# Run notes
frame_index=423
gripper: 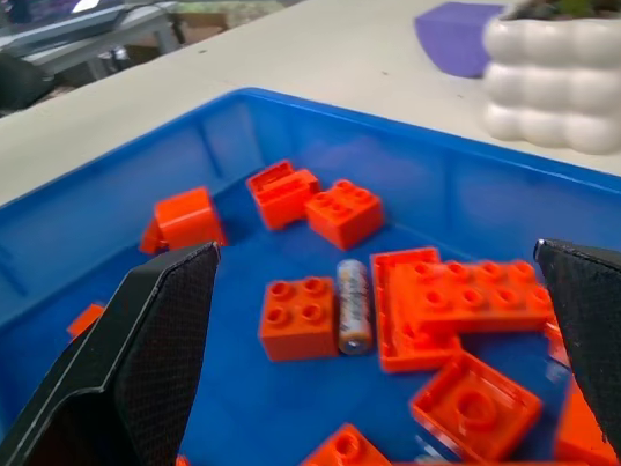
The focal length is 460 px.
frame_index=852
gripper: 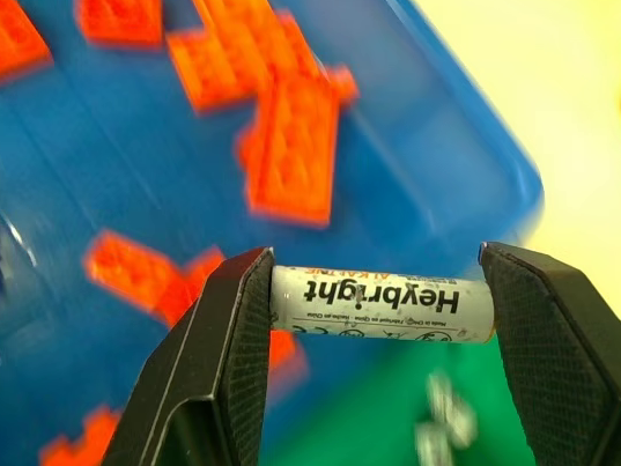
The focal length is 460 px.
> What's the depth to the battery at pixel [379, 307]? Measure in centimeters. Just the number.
9.4
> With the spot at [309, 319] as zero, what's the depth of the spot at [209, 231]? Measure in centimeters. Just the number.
8.5
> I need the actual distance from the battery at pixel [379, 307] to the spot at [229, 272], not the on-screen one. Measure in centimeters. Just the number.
3.2
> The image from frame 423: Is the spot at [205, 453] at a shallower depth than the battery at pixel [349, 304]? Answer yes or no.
yes
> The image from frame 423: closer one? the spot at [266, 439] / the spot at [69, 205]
spot at [266, 439]
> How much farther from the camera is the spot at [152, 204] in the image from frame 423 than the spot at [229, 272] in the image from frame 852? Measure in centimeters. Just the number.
21.5
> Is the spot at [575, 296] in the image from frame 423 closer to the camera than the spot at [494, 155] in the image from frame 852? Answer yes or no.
yes
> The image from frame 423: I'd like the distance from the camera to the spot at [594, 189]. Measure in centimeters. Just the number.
16.2
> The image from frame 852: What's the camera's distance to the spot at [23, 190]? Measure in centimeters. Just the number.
17.1
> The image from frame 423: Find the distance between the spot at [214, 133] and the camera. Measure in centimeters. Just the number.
31.7
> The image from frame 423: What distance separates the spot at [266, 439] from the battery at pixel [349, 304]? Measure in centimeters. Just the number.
6.6
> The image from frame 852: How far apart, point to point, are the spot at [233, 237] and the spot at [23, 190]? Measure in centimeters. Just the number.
8.1
